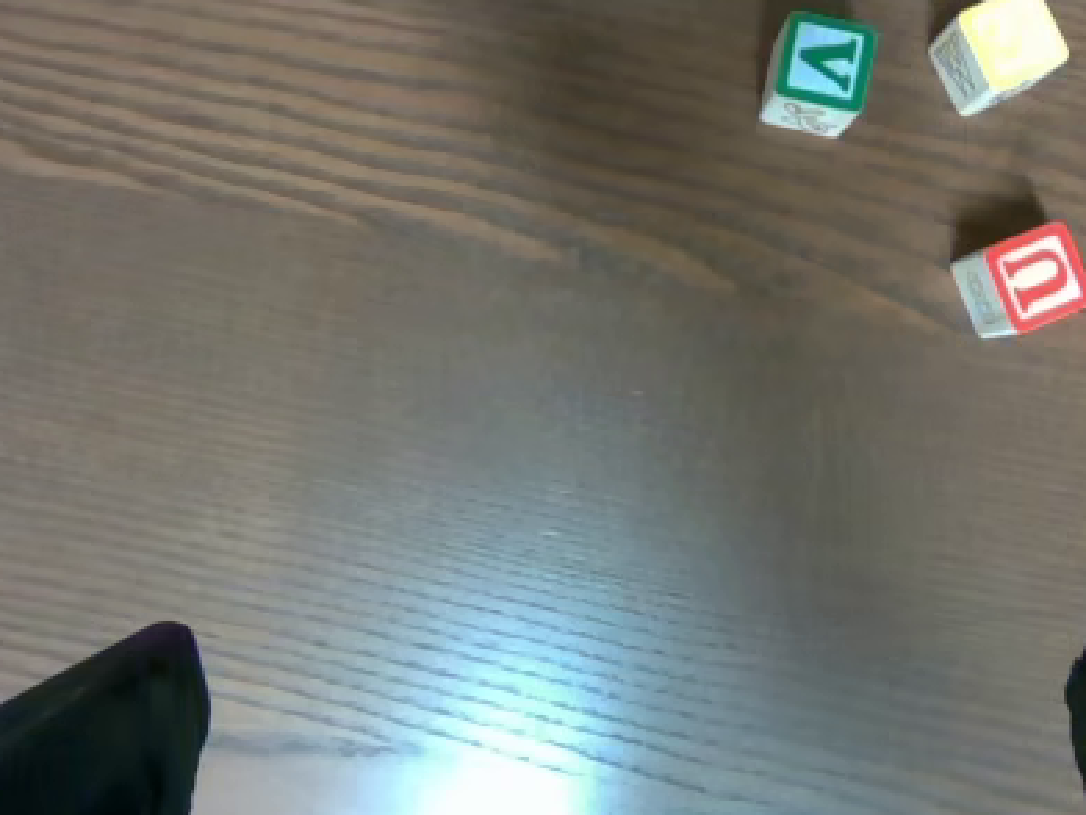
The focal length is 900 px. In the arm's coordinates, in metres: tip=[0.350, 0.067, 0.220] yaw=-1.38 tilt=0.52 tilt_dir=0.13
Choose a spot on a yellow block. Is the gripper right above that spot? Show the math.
Yellow block: pixel (1007, 23)
Spot straight below the gripper: (602, 493)
Offset right in the image ~ 0.132 m
Offset up in the image ~ 0.160 m
Image right, in the arm's axes = (cos(yaw), sin(yaw)) = (cos(-1.38), sin(-1.38)) = (0.190, -0.982)
Image up, in the arm's axes = (-sin(yaw), cos(yaw)) = (0.982, 0.190)
Move = offset right * image right + offset up * image up = 0.132 * (0.190, -0.982) + 0.160 * (0.982, 0.190) = (0.182, -0.099) m
Goal = tip + move = (0.350, 0.067) + (0.182, -0.099) = (0.532, -0.032) m
Length of the move = sqrt(0.182**2 + (-0.099)**2) = 0.207 m
Lined up (within 0.02 m)? 0.207 >= 0.02, so no
